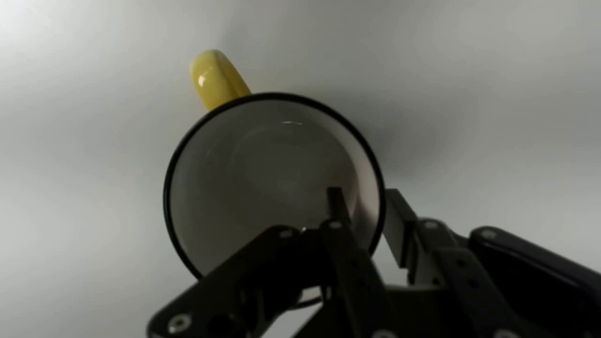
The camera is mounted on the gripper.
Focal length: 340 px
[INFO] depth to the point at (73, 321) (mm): 259
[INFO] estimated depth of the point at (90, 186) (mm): 240
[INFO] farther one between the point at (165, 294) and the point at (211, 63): point at (165, 294)
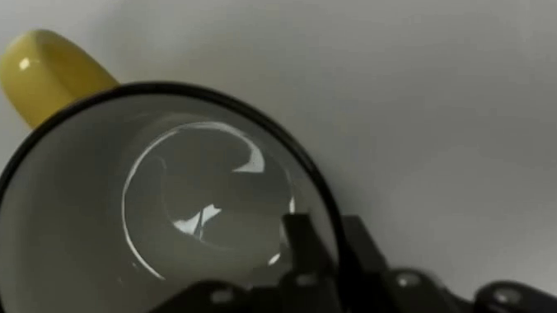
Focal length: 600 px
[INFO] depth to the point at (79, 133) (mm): 178
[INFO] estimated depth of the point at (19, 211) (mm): 170
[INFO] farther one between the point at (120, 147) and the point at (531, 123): point at (531, 123)
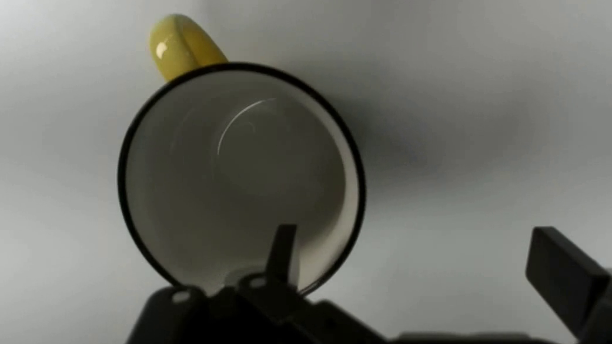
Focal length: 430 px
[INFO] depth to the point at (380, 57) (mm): 231
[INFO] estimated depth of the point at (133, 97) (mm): 255
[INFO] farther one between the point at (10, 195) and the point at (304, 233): point at (10, 195)
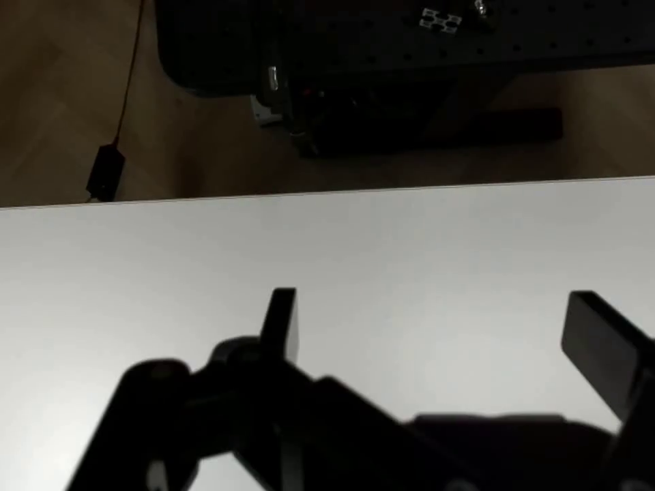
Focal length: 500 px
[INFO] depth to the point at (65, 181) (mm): 1401
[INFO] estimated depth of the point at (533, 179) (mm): 1330
